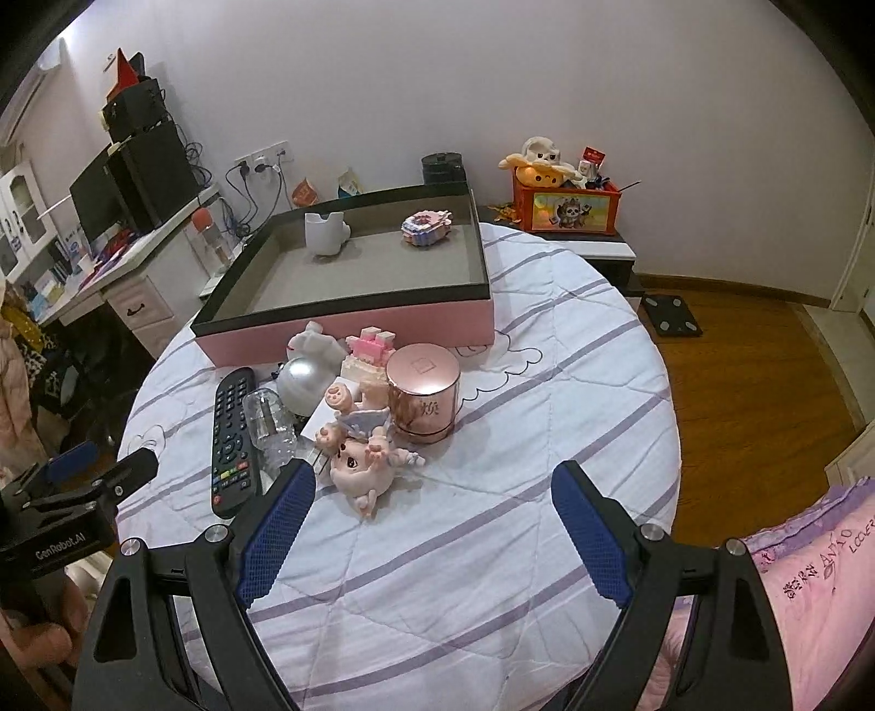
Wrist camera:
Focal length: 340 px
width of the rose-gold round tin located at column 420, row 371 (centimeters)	4
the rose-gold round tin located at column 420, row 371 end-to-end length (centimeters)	6
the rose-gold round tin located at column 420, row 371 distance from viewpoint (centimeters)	20
